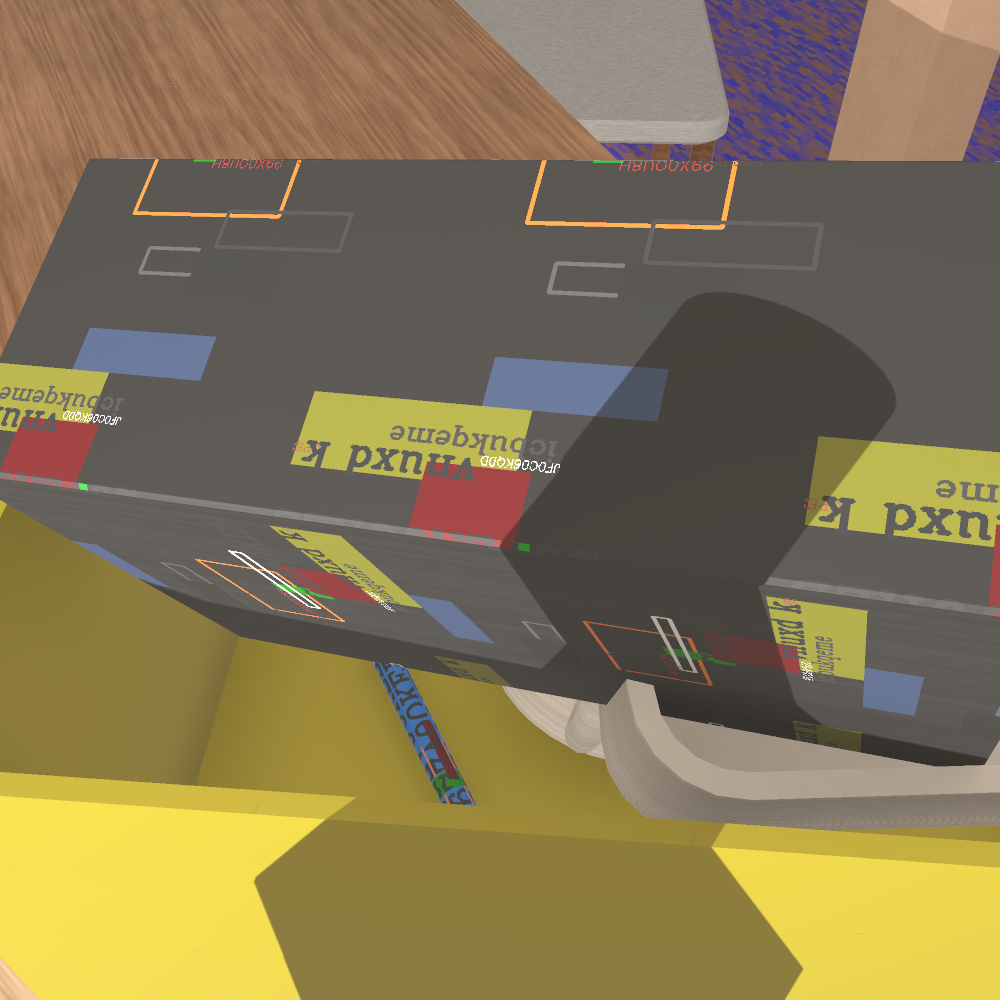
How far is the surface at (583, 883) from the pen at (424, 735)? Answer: about 7.1 in
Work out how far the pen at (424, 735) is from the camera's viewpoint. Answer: about 14.5 in
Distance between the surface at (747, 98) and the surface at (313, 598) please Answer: about 91.4 in
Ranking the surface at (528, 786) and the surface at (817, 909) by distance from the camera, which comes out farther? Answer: the surface at (528, 786)
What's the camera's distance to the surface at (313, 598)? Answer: about 8.3 in
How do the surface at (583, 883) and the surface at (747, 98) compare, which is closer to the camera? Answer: the surface at (583, 883)
